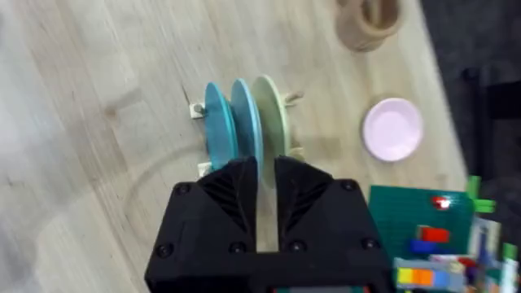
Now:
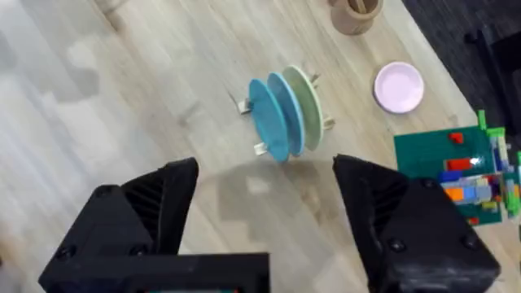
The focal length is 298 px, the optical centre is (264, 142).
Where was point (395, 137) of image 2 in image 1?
[371, 187]
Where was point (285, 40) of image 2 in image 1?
[270, 36]
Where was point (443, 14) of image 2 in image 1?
[448, 42]
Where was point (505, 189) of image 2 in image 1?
[481, 286]
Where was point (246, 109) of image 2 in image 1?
[198, 115]
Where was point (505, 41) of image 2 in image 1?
[500, 87]
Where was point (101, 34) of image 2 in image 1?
out of view
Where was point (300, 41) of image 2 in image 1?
[289, 42]
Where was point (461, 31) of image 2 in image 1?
[461, 65]
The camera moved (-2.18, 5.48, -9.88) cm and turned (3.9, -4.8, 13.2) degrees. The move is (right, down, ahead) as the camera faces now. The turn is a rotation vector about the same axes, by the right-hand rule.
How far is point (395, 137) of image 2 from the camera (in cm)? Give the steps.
Same point in image 1: (371, 187)
Lens distortion: small
Without the rotation = (371, 187) rotated by (-3.9, 4.8, -13.2) degrees = (411, 180)
Parallax in y = 180 - 137 = 43 px
Pixels from centre = 180 - 142 = 38 px
Depth = (focal length · move down - pixels from centre · move ahead) / parallax = (298 · 5.48 - 38 · (-9.88)) / 43 = (1633.04 - (-375.44)) / 43 = 2008.48 / 43 = 46.7 cm
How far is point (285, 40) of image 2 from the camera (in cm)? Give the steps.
Same point in image 1: (270, 36)
Lens distortion: small
Without the rotation = (270, 36) rotated by (-3.9, 4.8, -13.2) degrees = (273, 57)
Parallax in y = 57 - 40 = 17 px
Pixels from centre = 57 - 142 = -85 px
Depth = (focal length · move down - pixels from centre · move ahead) / parallax = (298 · 5.48 - (-85) · (-9.88)) / 17 = (1633.04 - 839.8) / 17 = 793.24 / 17 = 46.7 cm
